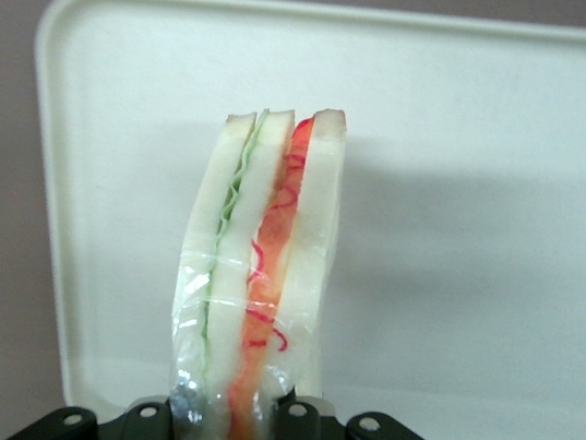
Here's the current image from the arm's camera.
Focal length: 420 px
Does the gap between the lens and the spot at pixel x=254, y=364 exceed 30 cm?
No.
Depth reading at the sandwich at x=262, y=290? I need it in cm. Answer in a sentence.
It's roughly 12.3 cm from the lens.
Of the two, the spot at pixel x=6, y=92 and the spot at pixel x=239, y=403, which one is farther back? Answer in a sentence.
I'd go with the spot at pixel x=6, y=92.
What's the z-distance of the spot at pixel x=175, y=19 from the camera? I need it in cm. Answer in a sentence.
I'd say 20.9 cm.
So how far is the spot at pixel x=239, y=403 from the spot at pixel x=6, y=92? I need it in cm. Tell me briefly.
About 21.4 cm, straight-line.
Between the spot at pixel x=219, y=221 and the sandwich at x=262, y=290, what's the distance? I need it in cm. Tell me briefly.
About 2.7 cm apart.
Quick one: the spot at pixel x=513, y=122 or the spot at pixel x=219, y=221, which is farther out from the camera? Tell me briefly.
The spot at pixel x=513, y=122, by depth.
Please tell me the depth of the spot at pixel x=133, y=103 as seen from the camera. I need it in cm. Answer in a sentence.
It's about 22.0 cm away.
